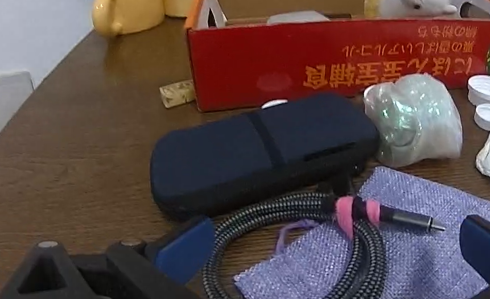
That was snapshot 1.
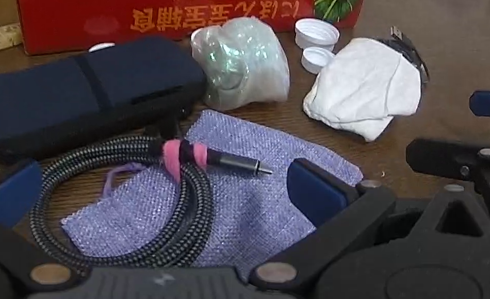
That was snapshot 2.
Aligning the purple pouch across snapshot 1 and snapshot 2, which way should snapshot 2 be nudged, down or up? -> down
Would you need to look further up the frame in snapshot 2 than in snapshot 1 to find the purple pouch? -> yes
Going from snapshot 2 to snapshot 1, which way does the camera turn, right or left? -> left
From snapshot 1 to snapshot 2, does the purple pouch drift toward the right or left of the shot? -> left
